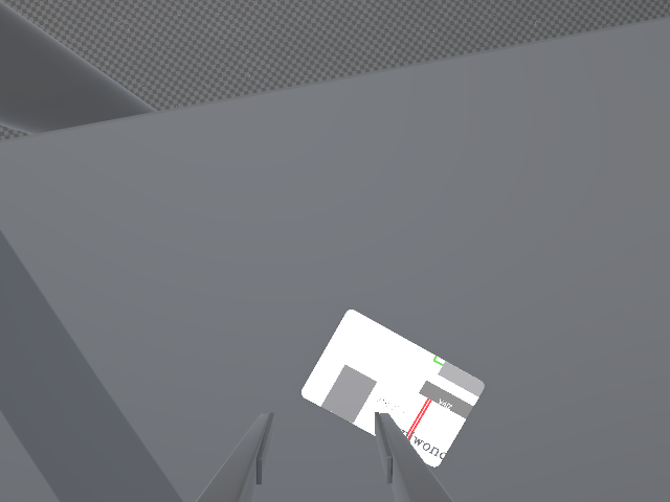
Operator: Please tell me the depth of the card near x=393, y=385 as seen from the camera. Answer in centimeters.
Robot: The card near x=393, y=385 sits about 23.8 cm away.
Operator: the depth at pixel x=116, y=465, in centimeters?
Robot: Estimated at 23.6 cm.
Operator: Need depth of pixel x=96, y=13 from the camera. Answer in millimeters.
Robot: I'd estimate 803 mm.
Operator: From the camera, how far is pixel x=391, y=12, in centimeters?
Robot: Somewhere near 82.3 cm.
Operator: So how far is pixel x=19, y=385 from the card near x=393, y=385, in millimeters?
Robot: Straight line: 196 mm.
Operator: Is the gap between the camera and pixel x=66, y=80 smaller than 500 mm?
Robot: yes
